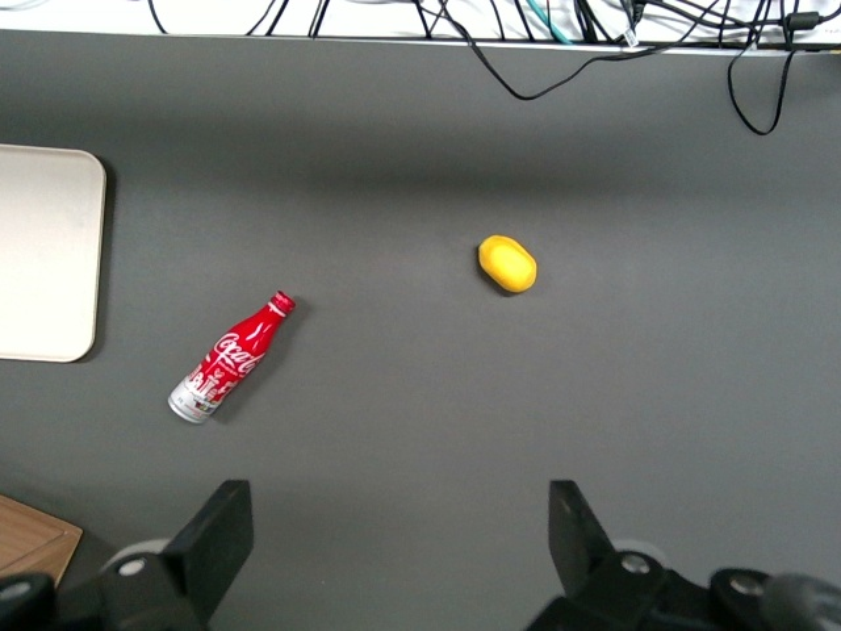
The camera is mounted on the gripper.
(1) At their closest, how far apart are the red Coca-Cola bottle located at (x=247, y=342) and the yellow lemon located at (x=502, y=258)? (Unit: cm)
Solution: 24 cm
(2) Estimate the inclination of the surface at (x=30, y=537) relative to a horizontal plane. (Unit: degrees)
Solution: 88 deg
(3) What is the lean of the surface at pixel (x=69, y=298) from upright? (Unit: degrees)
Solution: 90 deg
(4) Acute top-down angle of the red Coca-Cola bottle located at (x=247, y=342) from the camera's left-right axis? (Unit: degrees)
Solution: 48 deg
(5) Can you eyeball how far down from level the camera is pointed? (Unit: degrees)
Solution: 88 deg
